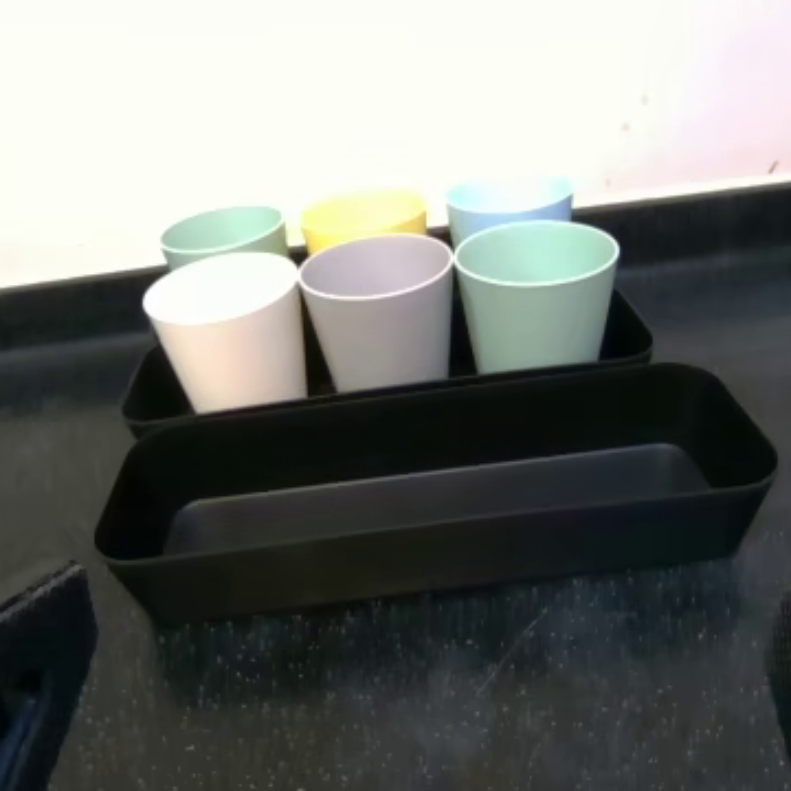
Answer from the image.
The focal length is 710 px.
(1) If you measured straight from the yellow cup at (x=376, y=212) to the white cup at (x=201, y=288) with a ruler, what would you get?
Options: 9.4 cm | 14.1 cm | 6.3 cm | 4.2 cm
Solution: 14.1 cm
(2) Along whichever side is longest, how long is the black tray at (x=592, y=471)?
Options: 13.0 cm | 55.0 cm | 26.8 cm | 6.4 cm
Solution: 26.8 cm
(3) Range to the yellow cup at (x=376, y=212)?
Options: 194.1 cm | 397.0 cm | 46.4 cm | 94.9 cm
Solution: 46.4 cm
